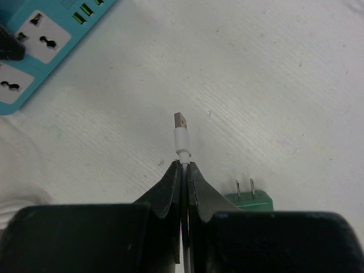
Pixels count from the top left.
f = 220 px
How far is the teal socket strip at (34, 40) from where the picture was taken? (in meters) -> Around 0.171 m.
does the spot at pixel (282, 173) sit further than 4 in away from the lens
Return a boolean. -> True
